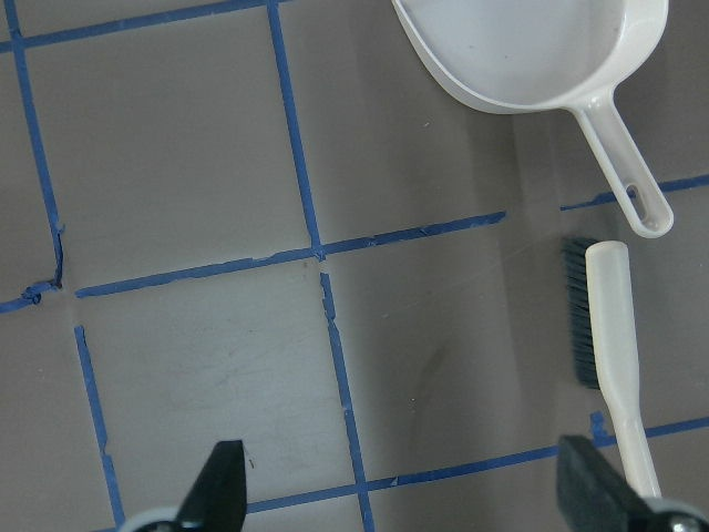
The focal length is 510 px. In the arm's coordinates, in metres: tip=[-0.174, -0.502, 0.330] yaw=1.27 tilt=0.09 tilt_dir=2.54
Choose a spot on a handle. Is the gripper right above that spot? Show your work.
Handle: at (628, 176)
Going straight down, the gripper lands at: (364, 319)
Offset right in the image ≈ 0.218 m
Offset up in the image ≈ 0.122 m
Image right, in the arm's axes = (cos(yaw), sin(yaw)) = (cos(1.27), sin(1.27)) = (0.296, 0.955)
Image up, in the arm's axes = (-sin(yaw), cos(yaw)) = (-0.955, 0.296)
Move = offset right × image right + offset up × image up = 0.218 × (0.296, 0.955) + 0.122 × (-0.955, 0.296) = (-0.052, 0.244) m
Goal = tip + move = (-0.174, -0.502) + (-0.052, 0.244) = (-0.226, -0.258) m
Length of the move = √((-0.052)² + 0.244²) = 0.249 m
Lined up (within 0.02 m)? 0.249 ≥ 0.02, so no
